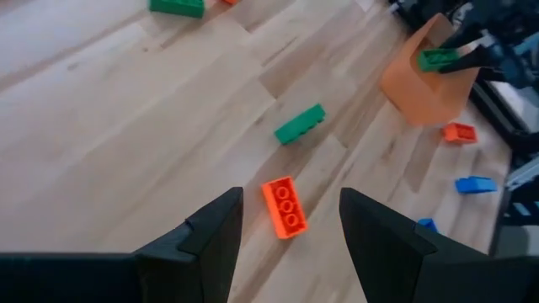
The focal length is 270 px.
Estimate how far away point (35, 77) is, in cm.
25.9
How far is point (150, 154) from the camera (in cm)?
28.8
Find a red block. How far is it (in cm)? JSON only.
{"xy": [283, 207], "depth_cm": 32.0}
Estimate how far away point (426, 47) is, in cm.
53.1
